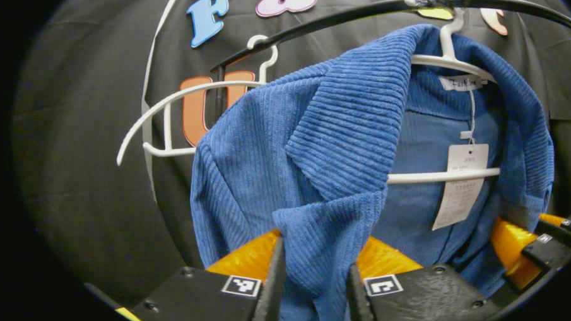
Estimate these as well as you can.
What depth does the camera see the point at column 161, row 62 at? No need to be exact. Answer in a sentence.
That's 0.59 m.
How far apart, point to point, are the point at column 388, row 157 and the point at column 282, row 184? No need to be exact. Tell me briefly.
~0.06 m
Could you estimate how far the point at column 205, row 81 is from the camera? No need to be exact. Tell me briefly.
0.58 m or so.
